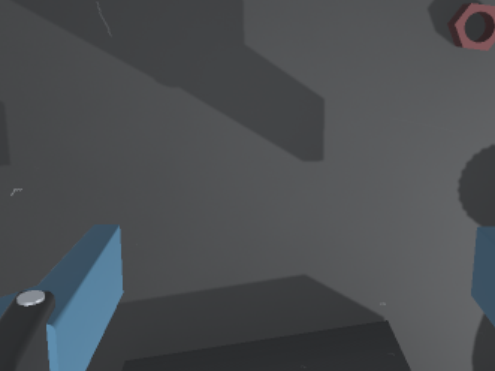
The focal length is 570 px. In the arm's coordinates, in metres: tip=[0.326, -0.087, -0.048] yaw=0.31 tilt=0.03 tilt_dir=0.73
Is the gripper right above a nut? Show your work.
Nut: pixel (489, 29)
Going straight down, the gripper lands at: (286, 208)
Gap right in the picture ~ 0.059 m
Gap up in the picture ~ 0.058 m
Picture right, in the arm's axes = (cos(yaw), sin(yaw)) = (cos(0.31), sin(0.31)) = (0.952, 0.305)
Picture up, in the arm's axes = (-sin(yaw), cos(yaw)) = (-0.305, 0.952)
Move = gap right * picture right + gap up * picture up = 0.059 * (0.952, 0.305) + 0.058 * (-0.305, 0.952) = (0.038, 0.073) m
Target = tip + move = (0.326, -0.087) + (0.038, 0.073) = (0.364, -0.014) m
Distance to move = sqrt(0.038**2 + 0.073**2) = 0.082 m
Lined up (within 0.02 m)? 0.082 >= 0.02, so no
